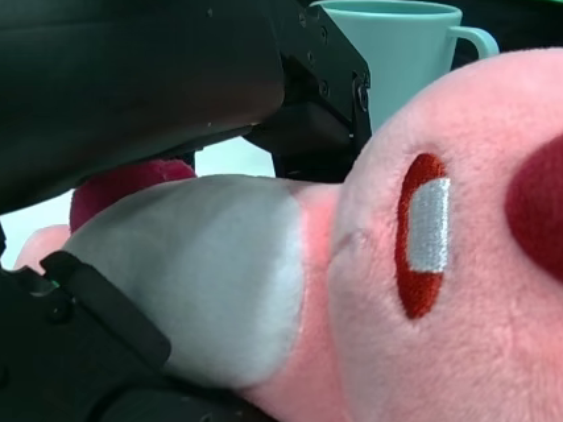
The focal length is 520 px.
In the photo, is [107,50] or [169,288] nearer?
[107,50]

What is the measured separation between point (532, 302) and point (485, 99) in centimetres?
3.1

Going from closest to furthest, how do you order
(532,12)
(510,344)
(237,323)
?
(510,344)
(237,323)
(532,12)

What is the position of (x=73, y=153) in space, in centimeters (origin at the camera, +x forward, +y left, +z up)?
(6.8, 2.7, 0.7)

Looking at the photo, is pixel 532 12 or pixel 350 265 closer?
pixel 350 265

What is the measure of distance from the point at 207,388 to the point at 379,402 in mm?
36

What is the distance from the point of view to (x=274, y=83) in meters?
0.09

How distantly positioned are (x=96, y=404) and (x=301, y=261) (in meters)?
0.04

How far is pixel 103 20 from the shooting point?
0.07 metres

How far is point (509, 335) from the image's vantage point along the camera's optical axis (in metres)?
0.06

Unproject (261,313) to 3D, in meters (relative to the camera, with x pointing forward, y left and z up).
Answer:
(0.085, 0.003, -0.017)

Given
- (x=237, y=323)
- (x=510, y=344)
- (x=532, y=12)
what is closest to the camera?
(x=510, y=344)

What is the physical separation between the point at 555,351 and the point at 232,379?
0.05m

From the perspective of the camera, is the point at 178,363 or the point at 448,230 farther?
the point at 178,363

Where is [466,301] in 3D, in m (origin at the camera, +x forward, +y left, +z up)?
(0.066, -0.024, -0.012)

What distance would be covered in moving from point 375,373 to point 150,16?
2.27 inches

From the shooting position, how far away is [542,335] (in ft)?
0.20

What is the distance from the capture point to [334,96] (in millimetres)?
124

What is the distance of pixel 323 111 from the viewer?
0.407 feet

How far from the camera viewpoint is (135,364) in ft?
0.27

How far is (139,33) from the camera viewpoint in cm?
6.9

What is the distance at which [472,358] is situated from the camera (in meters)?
0.06

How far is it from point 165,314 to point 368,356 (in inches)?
1.48
